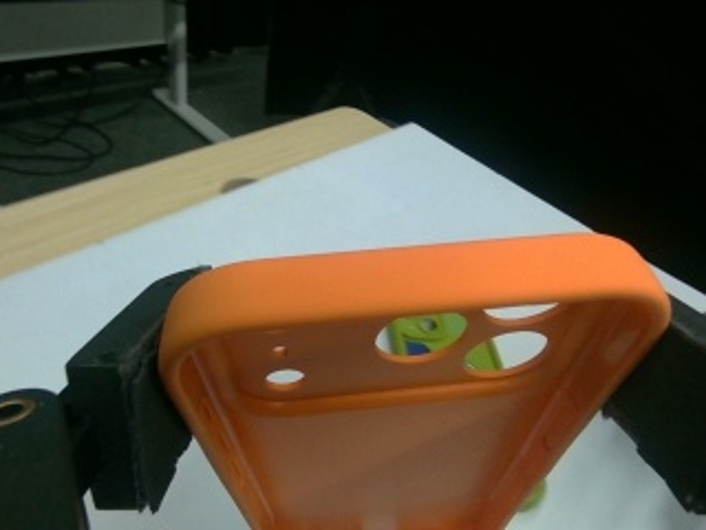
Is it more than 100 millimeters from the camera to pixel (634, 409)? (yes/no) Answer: no
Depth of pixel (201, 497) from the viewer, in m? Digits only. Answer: 0.240
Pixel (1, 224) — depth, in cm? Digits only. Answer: 37.0
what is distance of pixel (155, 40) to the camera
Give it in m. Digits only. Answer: 1.622
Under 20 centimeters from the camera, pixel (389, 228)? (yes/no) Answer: no
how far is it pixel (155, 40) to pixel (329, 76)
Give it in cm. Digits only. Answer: 61.0
